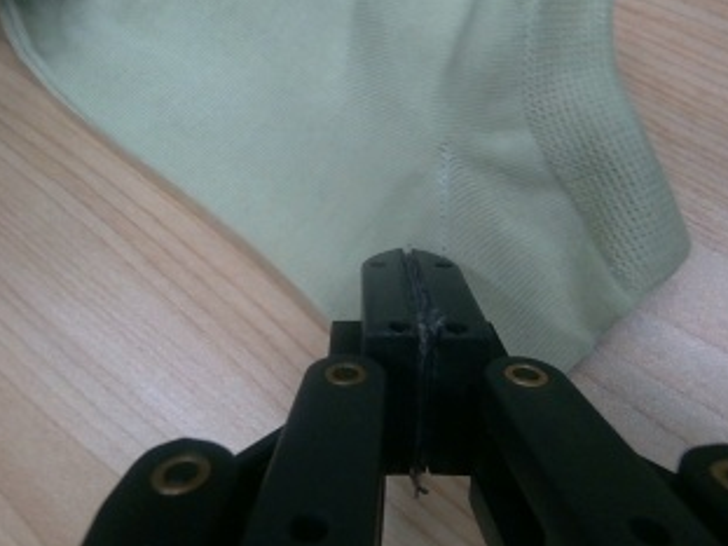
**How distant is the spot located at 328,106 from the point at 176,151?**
~4.3 cm

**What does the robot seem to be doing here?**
It seems to be handling a piece of fabric lying on a table.

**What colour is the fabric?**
Pale green

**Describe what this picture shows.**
A black gripper with its jaws closed is over a pale green piece of stitched fabric on a light wood-grain surface.

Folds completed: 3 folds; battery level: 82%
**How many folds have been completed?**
3 folds

